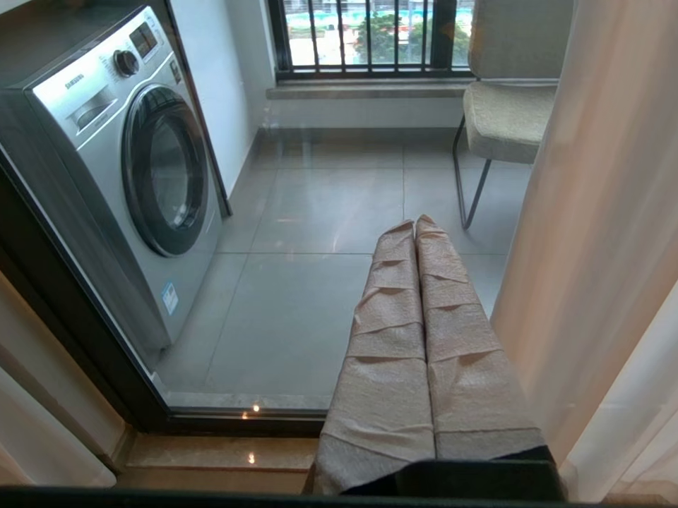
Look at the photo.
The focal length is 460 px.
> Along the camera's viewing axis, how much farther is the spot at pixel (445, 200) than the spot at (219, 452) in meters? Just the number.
0.545
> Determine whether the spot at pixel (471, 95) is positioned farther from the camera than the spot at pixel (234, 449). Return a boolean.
True
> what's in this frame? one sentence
A gripper with two fingers wrapped in beige tape points through a dark-framed doorway at a grey-tiled area with a silver front-loading washing machine, a chair and a barred window, with curtains at the sides.
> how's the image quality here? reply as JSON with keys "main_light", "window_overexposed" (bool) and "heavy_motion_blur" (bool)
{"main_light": "daylight from window", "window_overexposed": true, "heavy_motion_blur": false}
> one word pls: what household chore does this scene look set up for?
Laundry
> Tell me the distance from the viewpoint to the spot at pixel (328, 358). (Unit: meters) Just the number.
1.256
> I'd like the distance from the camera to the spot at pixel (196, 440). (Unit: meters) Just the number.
1.128
